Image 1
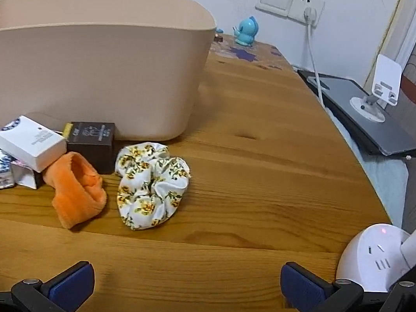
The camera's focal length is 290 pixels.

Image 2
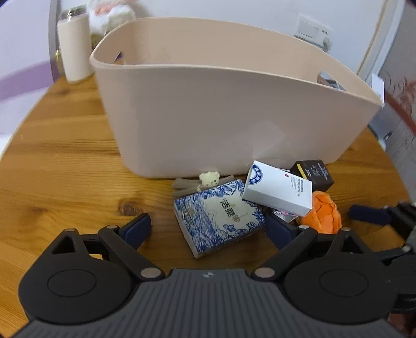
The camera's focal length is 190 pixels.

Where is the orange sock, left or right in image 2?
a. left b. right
b. right

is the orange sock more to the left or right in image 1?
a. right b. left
b. left

